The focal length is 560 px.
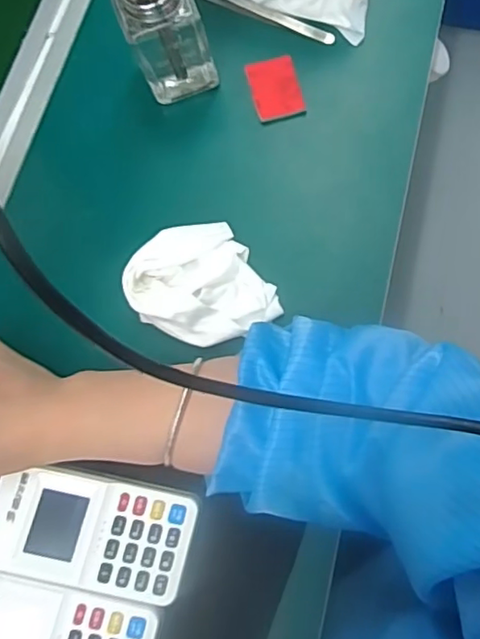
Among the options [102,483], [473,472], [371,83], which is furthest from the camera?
[371,83]

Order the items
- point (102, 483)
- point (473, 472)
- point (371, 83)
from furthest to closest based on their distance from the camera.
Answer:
1. point (371, 83)
2. point (102, 483)
3. point (473, 472)

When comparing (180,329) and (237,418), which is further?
(180,329)

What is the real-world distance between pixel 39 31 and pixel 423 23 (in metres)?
0.33

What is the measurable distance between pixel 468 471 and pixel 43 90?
43.0cm

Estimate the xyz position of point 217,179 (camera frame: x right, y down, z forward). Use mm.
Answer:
(-16, -111, 440)

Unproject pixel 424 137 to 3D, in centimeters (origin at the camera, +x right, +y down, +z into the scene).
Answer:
(42.3, -41.7, 120.6)

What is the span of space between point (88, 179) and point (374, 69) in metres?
0.24

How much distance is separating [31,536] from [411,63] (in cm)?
43.0

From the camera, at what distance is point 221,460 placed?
13.02 inches

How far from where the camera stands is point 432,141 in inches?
47.86

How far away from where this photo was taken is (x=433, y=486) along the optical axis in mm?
263

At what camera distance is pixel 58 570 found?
1.182ft

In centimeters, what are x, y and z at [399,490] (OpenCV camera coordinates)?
(7.8, 8.2, 27.4)

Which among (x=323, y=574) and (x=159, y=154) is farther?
(x=159, y=154)

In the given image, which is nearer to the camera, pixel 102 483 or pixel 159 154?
pixel 102 483

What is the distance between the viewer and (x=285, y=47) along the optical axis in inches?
17.70

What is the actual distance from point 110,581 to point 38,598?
0.04 m

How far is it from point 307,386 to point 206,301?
0.360ft

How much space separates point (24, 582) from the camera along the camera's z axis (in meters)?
0.36

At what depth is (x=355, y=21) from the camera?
1.436ft

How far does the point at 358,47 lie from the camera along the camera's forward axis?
0.44 meters

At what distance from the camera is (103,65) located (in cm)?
47.2
